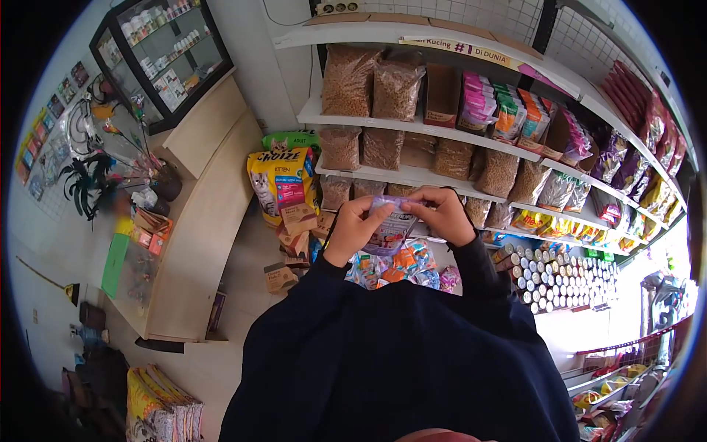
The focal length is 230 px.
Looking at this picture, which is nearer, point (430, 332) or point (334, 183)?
point (430, 332)

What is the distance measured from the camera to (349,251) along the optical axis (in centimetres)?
34.7

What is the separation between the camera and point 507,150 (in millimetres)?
606

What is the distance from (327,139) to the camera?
2.729 feet

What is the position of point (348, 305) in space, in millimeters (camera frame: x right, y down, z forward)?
(-13, 123, 347)

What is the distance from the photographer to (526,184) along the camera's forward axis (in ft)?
2.326

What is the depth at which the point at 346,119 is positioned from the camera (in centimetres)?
66.6

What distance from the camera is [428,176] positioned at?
0.891 metres

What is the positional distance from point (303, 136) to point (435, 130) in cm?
82.5

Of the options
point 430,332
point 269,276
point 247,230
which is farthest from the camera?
point 247,230

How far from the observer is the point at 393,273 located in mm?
1278

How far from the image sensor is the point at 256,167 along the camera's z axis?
1.143 metres

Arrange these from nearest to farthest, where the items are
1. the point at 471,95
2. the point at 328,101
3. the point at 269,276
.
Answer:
the point at 471,95, the point at 328,101, the point at 269,276

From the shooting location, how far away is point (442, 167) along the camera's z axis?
0.870 meters

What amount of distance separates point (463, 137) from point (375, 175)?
0.399m

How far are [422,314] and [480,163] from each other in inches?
29.55

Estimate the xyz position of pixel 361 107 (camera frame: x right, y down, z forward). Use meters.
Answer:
(0.013, -0.358, 0.610)

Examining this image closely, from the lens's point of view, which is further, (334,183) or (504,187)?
(334,183)

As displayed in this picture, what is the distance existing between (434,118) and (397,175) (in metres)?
0.334

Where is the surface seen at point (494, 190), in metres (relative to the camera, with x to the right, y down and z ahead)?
(0.561, -0.153, 0.797)

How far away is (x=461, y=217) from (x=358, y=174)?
0.666 meters

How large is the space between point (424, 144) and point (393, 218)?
2.237 feet
